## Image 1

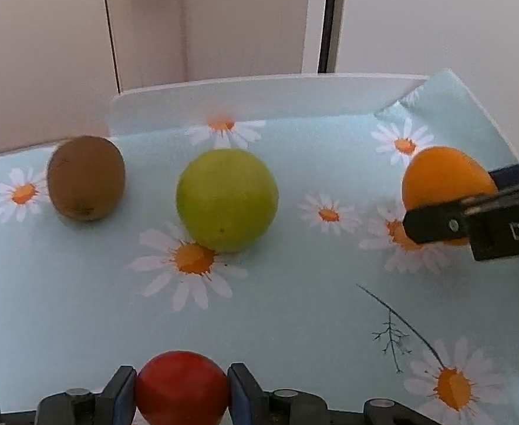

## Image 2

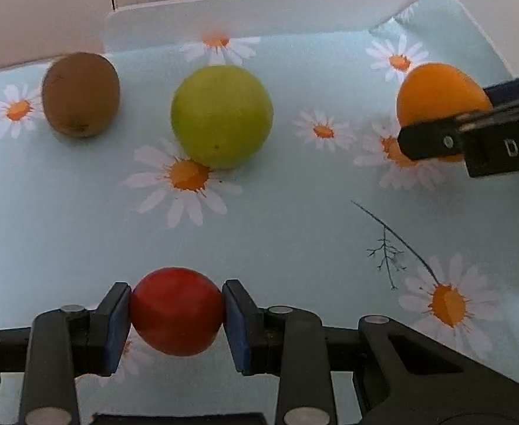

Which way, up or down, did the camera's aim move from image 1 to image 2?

down

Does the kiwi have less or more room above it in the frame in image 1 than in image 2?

more

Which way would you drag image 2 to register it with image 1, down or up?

down

